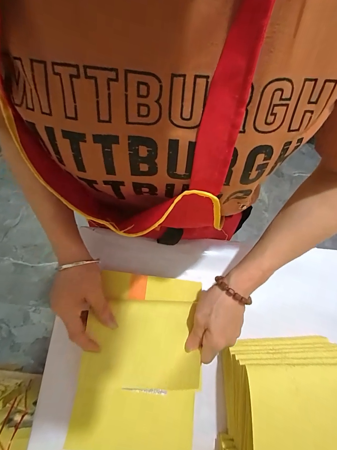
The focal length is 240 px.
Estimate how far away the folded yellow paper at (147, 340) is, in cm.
32.4
